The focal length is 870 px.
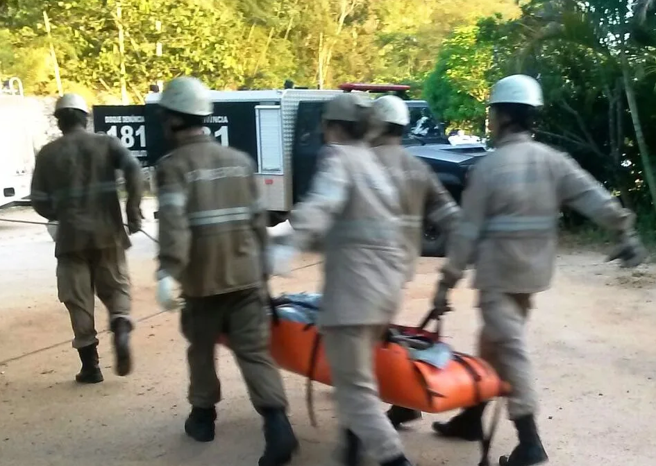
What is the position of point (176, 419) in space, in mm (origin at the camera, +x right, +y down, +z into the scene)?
(-923, 1141, 5282)

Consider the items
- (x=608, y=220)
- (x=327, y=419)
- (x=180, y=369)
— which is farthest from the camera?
(x=180, y=369)

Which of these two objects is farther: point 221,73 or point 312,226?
point 221,73

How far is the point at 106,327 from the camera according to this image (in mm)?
8085

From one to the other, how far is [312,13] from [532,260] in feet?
104

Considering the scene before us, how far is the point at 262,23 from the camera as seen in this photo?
32962 mm

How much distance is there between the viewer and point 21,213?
2054 centimetres

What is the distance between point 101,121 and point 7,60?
56.3ft

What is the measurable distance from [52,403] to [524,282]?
3.28 m

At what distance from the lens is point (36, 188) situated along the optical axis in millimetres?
5843

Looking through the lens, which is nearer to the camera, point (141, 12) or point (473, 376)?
point (473, 376)

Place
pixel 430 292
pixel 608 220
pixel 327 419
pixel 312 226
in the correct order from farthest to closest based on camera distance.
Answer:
pixel 430 292, pixel 327 419, pixel 608 220, pixel 312 226

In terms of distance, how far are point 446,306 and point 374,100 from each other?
1.38 meters

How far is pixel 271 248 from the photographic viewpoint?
367 cm

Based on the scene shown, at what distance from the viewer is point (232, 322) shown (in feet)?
15.0

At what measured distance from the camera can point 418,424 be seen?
5.03 m

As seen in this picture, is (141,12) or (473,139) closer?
(473,139)

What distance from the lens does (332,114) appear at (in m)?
3.96

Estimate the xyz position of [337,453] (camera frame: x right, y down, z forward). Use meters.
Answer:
(0.05, 1.13, 4.42)

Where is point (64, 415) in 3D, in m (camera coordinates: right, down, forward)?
(-1.67, 1.15, 5.47)

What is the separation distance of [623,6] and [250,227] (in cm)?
859

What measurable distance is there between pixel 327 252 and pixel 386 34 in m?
33.3

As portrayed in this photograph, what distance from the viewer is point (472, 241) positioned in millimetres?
4247
